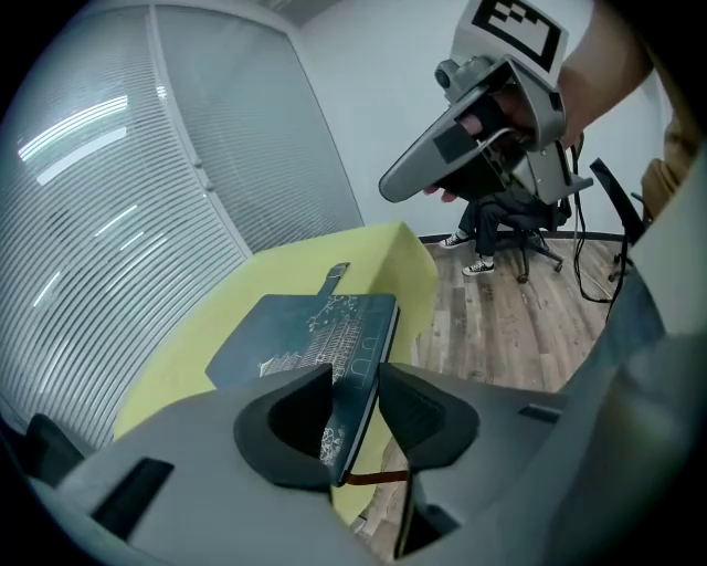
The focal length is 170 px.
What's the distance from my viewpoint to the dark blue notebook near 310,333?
6.0 in

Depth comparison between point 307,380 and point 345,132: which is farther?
Point 345,132

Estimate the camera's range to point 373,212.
56.5 in

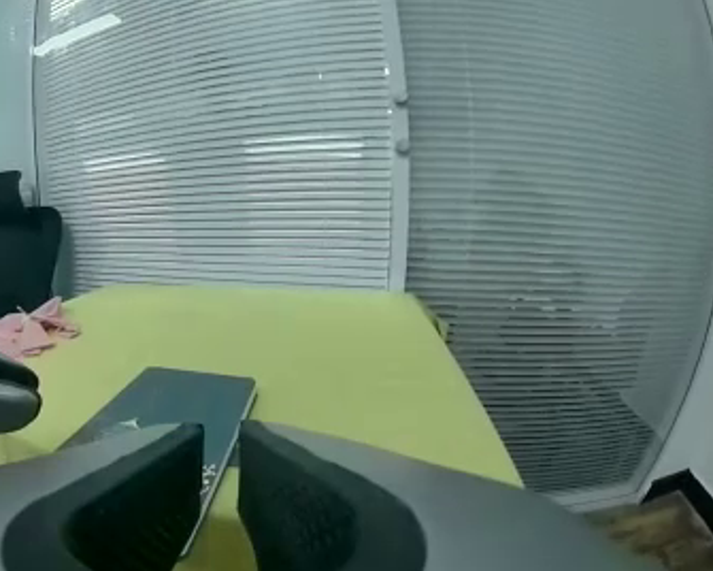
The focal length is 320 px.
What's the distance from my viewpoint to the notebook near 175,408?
10.6 in

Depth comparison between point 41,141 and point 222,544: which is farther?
Point 41,141

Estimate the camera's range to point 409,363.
17.4 in

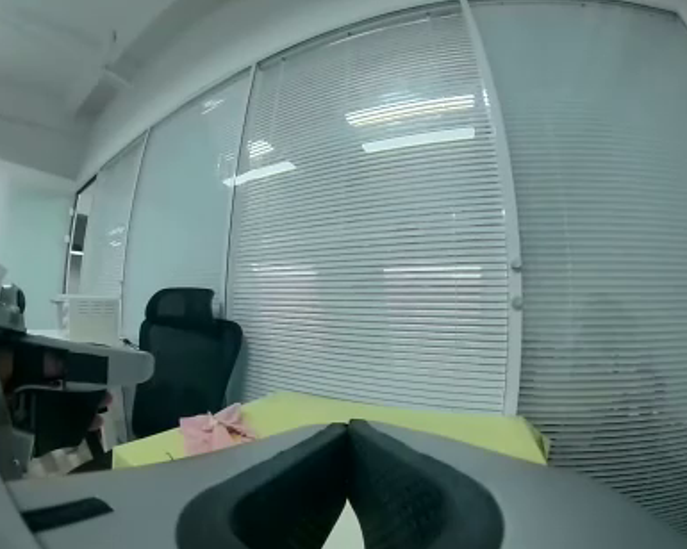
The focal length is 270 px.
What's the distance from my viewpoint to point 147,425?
33.8 in

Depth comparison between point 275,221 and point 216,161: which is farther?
Point 216,161

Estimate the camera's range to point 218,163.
48.6 in

